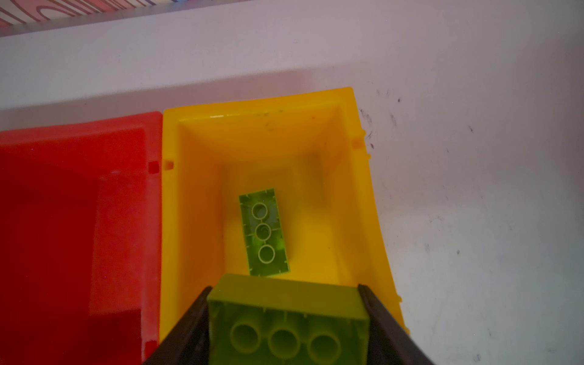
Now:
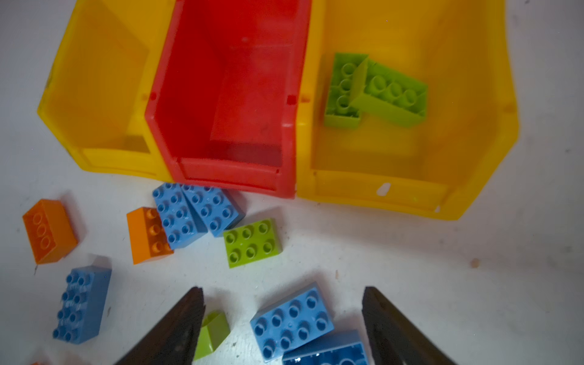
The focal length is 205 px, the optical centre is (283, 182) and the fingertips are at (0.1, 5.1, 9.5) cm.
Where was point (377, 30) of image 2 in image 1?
[264, 154]
